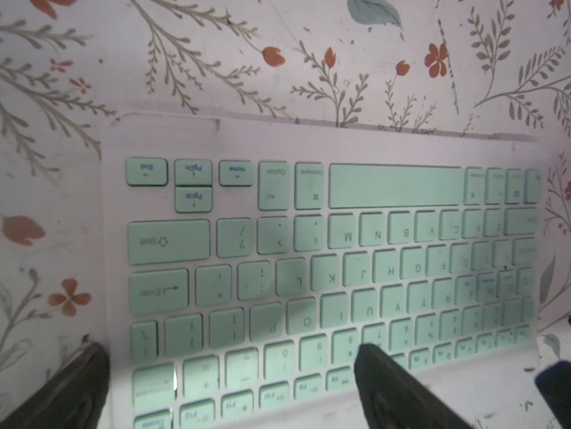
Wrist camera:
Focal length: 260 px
**As seen in the photo, which lies farther from the camera: the spot at pixel (304, 228) or the spot at pixel (169, 126)? Format: JSON**
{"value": "spot at pixel (304, 228)"}

**As seen in the photo, which lies farther from the camera: the spot at pixel (537, 36) or the spot at pixel (102, 331)? Format: JSON**
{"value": "spot at pixel (537, 36)"}

**Give the depth of the spot at pixel (125, 228) relative to the camera. Measure in centimetres. Format: JSON**
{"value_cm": 8.1}

**Determine the distance from the spot at pixel (304, 228) to the spot at pixel (169, 126). Measure in centimetres. Format: JSON**
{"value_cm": 6.4}

